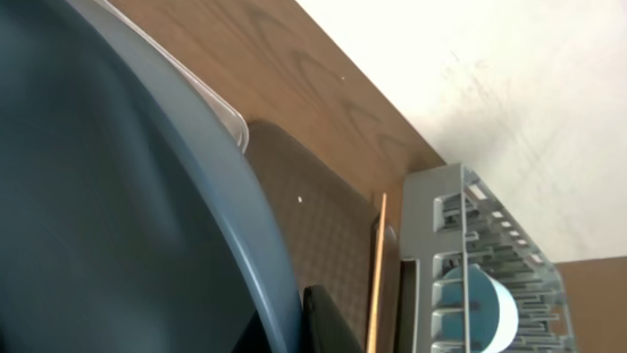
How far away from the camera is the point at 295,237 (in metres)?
0.42

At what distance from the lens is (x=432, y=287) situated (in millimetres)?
499

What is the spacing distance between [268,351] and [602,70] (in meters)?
0.70

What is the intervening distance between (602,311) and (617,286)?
0.237ft

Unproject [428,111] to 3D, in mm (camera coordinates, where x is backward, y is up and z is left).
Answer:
(-699, 121, -214)

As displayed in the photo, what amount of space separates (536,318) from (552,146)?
382 mm

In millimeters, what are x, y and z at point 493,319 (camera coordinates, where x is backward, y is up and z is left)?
(-458, -174, -219)

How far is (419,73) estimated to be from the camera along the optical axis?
2.071 feet

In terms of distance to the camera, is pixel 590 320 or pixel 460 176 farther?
pixel 590 320

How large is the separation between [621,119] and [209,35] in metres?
0.68

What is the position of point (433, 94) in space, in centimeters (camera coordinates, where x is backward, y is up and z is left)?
(-66.5, 14.6, -21.2)

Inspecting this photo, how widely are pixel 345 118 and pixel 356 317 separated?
28.4 centimetres

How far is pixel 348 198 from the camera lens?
0.51m

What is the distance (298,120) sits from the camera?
483mm

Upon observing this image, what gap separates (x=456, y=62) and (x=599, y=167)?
15.49 inches

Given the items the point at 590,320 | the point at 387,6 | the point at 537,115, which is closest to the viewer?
the point at 387,6

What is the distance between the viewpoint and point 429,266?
20.48 inches

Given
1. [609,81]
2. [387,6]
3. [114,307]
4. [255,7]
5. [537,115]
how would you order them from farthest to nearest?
[537,115] → [609,81] → [387,6] → [255,7] → [114,307]

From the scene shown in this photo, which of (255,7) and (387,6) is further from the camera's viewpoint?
(387,6)

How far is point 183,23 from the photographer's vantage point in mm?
388

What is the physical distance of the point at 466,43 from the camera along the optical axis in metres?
0.57

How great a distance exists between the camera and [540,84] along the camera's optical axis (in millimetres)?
610

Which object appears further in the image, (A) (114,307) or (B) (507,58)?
(B) (507,58)
